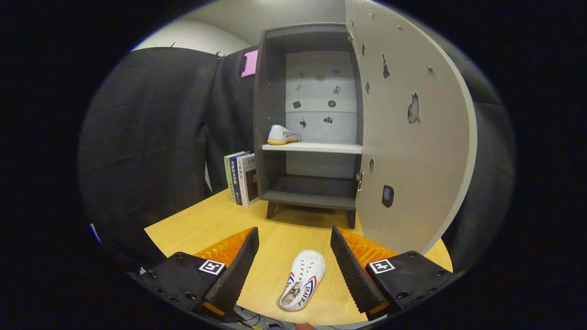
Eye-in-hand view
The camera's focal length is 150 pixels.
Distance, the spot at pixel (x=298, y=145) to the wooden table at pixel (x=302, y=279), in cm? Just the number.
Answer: 42.6
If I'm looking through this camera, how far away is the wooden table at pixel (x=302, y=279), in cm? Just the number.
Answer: 23.5
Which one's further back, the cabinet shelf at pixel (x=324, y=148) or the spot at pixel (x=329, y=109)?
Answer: spot at pixel (x=329, y=109)
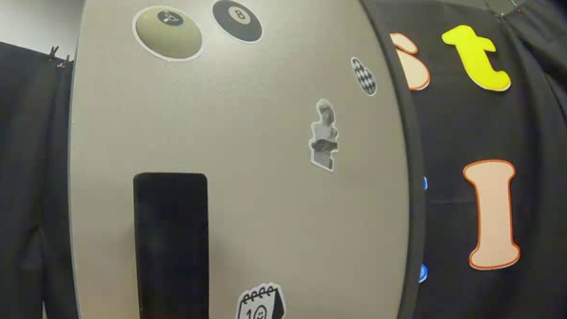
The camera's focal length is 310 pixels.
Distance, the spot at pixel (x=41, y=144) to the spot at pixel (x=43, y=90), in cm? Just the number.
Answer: 20.3
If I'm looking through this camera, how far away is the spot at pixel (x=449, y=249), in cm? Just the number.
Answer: 74.6
